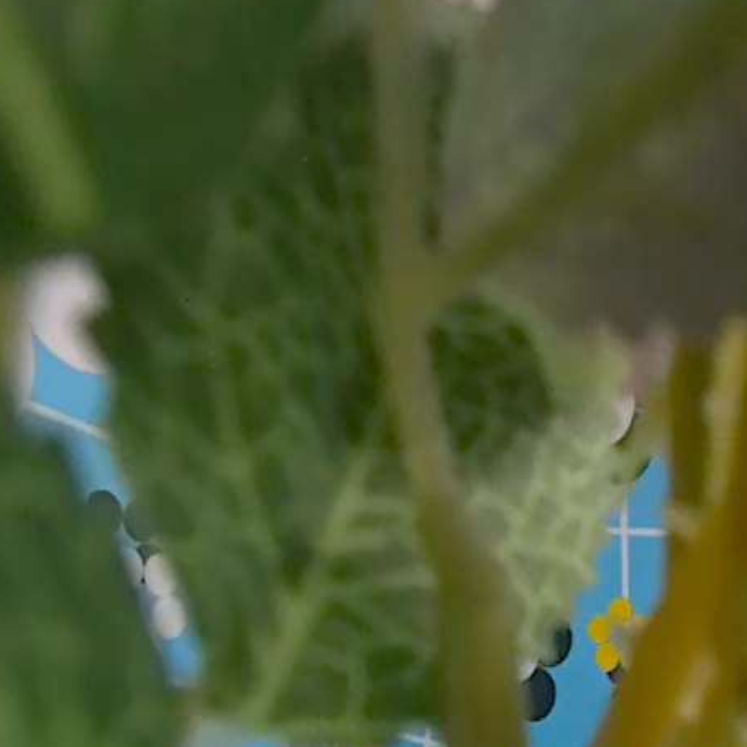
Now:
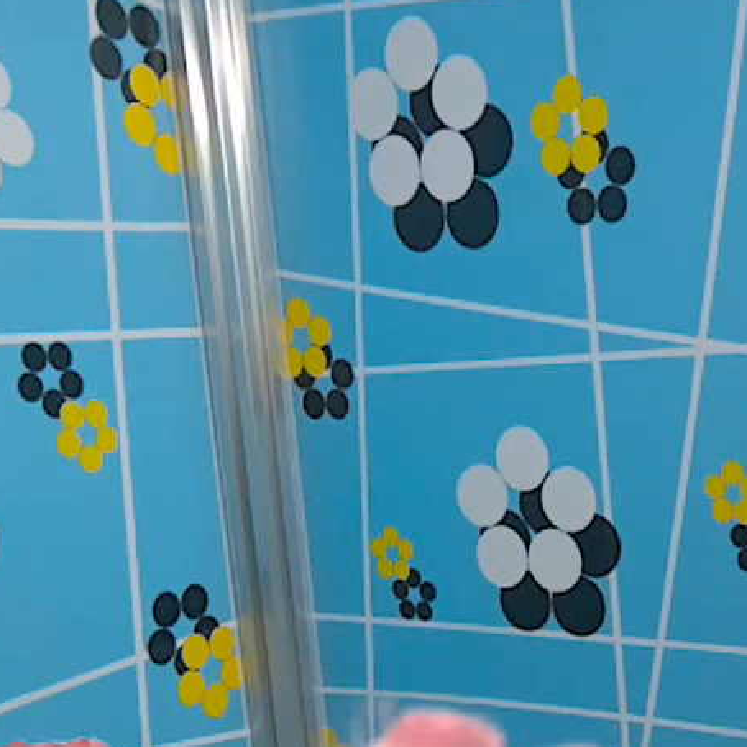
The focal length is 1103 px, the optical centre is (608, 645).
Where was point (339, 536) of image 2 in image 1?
out of view
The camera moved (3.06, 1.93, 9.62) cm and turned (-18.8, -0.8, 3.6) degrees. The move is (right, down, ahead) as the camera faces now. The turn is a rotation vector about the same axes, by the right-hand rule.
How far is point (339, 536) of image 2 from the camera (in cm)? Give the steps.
Match in image 1: out of view, so can't triangulate
Depth by eye ≈ 71.1 cm
